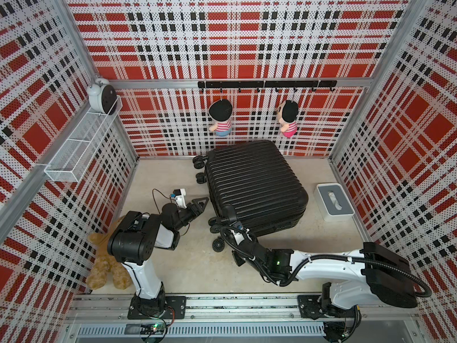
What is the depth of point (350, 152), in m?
1.127
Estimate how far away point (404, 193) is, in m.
0.787
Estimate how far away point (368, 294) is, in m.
0.494
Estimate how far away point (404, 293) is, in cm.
42.0
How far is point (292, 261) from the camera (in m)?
0.563
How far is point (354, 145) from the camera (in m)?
1.090
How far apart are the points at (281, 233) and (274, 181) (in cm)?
23.8
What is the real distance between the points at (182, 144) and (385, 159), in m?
0.996
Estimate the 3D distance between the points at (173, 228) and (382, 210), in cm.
88.0
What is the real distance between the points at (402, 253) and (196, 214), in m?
0.805
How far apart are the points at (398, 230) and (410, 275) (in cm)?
53.4
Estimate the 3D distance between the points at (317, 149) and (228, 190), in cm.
71.4
